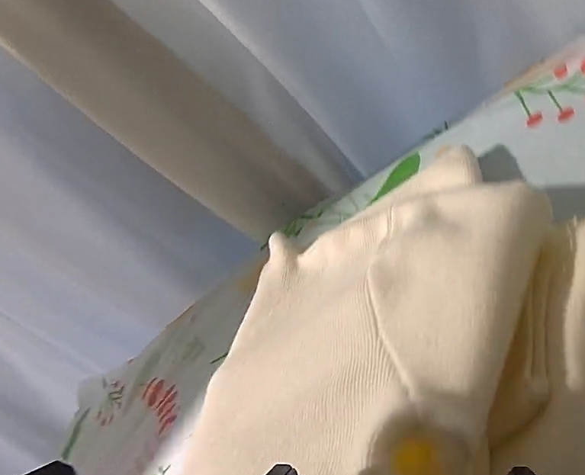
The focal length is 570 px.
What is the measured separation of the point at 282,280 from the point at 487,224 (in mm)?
193

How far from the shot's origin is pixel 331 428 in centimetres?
20.6

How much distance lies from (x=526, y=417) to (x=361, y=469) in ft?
0.200

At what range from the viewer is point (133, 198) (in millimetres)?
599

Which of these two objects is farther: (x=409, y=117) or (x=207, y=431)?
(x=409, y=117)

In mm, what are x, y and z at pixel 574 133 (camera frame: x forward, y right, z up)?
(292, 155, 65)

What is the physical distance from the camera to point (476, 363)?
6.85 inches

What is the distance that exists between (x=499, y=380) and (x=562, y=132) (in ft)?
0.628

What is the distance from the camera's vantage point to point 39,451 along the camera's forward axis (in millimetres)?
886

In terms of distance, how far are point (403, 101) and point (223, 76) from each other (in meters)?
0.163

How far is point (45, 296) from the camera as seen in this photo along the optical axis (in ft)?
2.352

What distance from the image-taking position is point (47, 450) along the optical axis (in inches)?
34.96

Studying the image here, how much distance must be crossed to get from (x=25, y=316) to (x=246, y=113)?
0.461m

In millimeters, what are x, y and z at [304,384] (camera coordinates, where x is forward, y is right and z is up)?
(247, 5, -65)

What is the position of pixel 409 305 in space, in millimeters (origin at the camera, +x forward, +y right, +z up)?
(226, 47, -27)

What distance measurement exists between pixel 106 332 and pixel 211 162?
0.325 m

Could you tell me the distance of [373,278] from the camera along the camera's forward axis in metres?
0.264

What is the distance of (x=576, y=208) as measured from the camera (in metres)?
0.250

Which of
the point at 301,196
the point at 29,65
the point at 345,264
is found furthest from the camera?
the point at 301,196

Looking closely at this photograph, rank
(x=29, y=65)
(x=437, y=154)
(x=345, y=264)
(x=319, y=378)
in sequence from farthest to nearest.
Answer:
(x=29, y=65)
(x=437, y=154)
(x=345, y=264)
(x=319, y=378)

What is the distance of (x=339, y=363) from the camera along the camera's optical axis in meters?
0.237

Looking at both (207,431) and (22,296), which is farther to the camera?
(22,296)

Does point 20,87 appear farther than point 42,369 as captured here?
No
